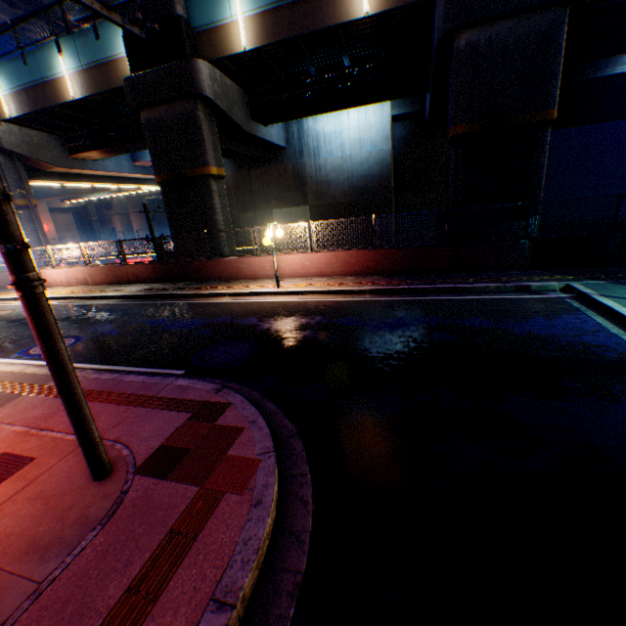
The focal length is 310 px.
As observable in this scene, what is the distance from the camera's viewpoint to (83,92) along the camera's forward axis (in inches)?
628

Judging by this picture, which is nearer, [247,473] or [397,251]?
[247,473]

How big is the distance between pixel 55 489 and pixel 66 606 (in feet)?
5.22

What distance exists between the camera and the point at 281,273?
44.6ft

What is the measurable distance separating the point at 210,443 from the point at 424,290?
823cm

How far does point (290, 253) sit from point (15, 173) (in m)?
18.8

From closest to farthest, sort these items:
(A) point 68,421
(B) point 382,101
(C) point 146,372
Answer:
1. (A) point 68,421
2. (C) point 146,372
3. (B) point 382,101

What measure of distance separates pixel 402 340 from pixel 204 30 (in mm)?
15714

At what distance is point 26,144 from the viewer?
62.7ft

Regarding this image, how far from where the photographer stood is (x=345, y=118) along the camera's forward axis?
20781 millimetres

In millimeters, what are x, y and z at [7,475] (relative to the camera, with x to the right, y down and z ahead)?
(-3851, 2052, 3943)

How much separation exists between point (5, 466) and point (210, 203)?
13393 millimetres

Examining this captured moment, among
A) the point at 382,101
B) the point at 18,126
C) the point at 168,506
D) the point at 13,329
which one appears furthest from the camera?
the point at 18,126

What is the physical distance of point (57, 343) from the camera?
10.5ft

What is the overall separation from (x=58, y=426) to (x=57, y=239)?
5793 centimetres

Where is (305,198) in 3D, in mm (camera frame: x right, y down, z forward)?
(-545, -8531, 23234)

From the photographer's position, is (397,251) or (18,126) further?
(18,126)

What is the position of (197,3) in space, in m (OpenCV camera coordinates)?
(-4.86, -12.97, 13.12)

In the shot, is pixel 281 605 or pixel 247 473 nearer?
pixel 281 605

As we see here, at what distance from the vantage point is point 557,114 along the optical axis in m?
26.1

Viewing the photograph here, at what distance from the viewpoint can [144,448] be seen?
4.16 metres

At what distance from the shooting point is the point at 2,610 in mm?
2506

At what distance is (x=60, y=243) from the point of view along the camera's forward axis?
165 feet
